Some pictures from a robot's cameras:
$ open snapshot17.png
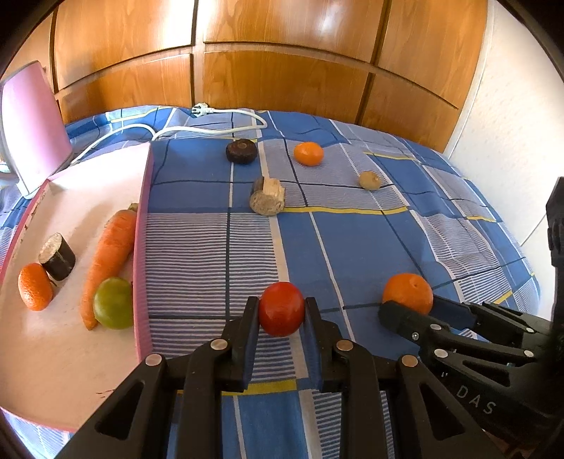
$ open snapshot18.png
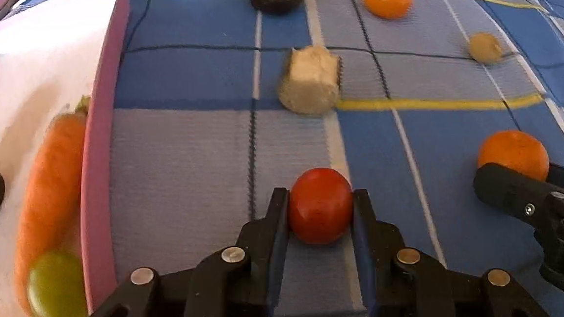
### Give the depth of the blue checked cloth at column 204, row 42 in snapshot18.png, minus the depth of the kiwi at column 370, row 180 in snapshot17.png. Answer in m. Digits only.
-0.06

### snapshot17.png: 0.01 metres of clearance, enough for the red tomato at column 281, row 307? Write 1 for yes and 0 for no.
0

